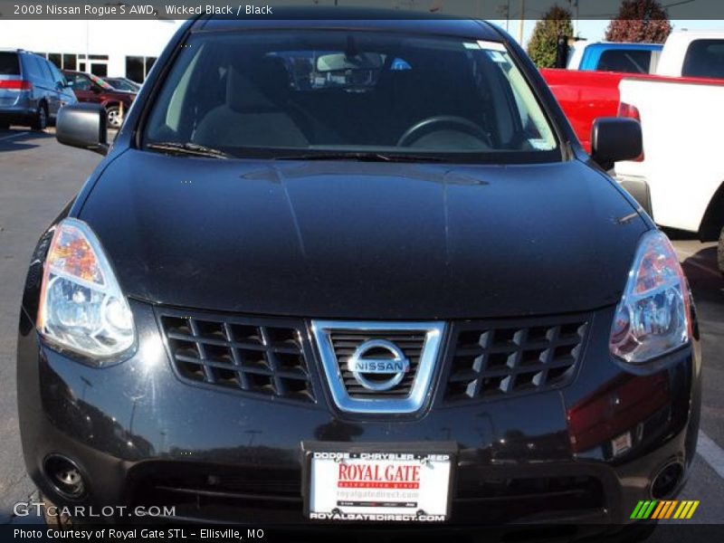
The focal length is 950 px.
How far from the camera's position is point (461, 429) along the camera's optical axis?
85.4 inches

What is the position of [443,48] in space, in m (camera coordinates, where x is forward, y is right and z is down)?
(3.92, 0.34, -0.92)

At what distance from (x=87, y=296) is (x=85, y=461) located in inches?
16.5

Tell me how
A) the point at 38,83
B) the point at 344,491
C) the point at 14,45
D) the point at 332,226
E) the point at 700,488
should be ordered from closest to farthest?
the point at 344,491 < the point at 332,226 < the point at 700,488 < the point at 38,83 < the point at 14,45

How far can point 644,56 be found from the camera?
13.1 meters

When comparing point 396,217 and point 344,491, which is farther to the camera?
point 396,217

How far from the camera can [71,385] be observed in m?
2.28

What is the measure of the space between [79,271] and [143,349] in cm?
35

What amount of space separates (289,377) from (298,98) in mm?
1694

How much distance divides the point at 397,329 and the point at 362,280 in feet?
0.57

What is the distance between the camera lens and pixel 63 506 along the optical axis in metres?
2.32

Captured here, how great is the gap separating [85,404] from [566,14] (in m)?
47.2

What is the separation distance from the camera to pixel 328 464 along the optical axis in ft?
7.06

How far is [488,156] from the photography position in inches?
129

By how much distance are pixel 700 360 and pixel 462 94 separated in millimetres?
1606

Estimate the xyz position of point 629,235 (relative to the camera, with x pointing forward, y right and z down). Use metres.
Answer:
(2.65, 0.75, -0.10)

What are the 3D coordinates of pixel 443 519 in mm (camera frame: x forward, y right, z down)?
(2188, 189, 572)

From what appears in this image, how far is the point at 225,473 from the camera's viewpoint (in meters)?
2.19

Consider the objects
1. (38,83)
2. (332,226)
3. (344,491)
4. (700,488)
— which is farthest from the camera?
(38,83)

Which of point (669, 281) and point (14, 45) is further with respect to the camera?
point (14, 45)

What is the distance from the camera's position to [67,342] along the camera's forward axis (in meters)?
2.36

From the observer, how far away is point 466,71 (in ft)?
12.7

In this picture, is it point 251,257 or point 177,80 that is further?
point 177,80
